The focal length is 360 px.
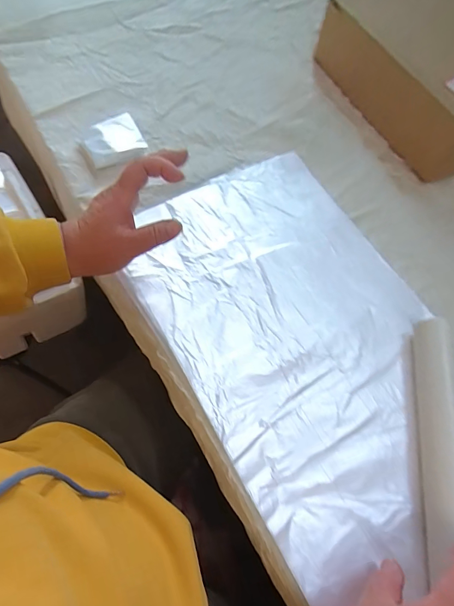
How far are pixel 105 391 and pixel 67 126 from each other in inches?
15.80

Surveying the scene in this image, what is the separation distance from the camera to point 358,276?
0.49m

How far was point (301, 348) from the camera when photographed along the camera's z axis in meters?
0.43

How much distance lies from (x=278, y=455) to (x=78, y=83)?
64.9 centimetres

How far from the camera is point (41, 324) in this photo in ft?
1.75

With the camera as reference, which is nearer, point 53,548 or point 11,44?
point 53,548

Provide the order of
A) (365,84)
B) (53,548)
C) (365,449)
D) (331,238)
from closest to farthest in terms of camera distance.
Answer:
(53,548), (365,449), (331,238), (365,84)

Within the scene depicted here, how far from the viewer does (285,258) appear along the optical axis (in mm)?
488

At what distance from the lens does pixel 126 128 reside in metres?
0.56

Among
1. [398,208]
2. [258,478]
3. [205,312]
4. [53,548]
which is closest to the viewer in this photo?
[53,548]

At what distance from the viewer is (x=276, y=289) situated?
46.1 centimetres

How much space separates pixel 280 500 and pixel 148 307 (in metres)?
0.26

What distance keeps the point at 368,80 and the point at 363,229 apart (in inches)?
9.59

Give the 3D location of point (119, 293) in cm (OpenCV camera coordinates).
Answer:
(-14.0, -0.7, 45.3)

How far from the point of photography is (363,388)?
1.351 ft

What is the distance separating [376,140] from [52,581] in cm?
68.2

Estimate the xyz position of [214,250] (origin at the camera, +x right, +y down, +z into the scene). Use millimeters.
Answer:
(-22, -59, 479)

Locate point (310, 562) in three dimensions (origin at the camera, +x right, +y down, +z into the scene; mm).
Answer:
(78, 242, 305)

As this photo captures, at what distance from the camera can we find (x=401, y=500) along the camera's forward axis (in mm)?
352

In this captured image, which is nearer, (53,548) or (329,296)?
(53,548)

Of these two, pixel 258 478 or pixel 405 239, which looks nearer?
pixel 258 478

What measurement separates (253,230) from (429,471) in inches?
13.50

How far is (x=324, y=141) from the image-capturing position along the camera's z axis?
62.0 cm
